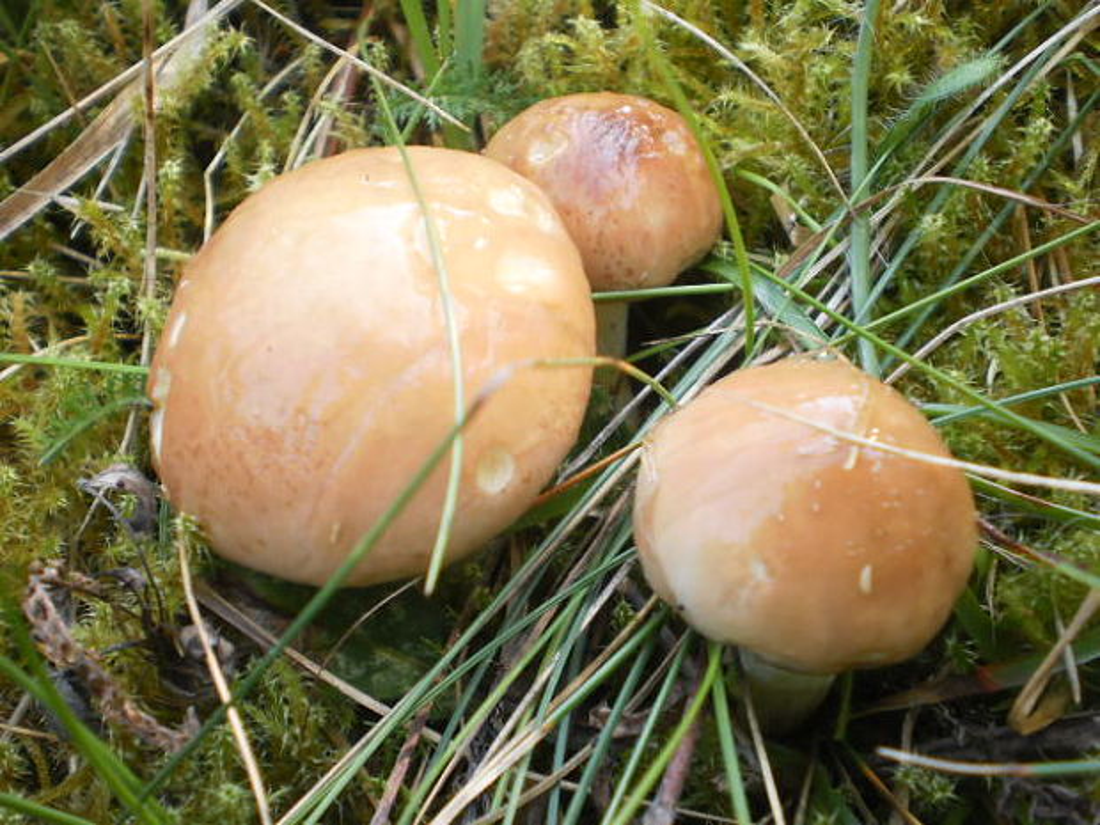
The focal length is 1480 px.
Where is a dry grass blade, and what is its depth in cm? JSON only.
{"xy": [291, 653], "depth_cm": 25.1}
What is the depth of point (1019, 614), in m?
0.224
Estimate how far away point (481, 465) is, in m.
0.221
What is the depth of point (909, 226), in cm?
27.9
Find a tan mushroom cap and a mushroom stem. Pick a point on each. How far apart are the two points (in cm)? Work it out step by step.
Tan mushroom cap: pixel (366, 361), depth ≈ 21.7 cm
Mushroom stem: pixel (783, 692), depth ≈ 23.1 cm
Offset in the image plane ≈ 8.2 cm
Depth offset = 23.1 - 21.7 = 1.4 cm
Distance = sqrt(offset in the image plane^2 + depth offset^2) = sqrt(8.2^2 + 1.4^2) = 8.3 cm
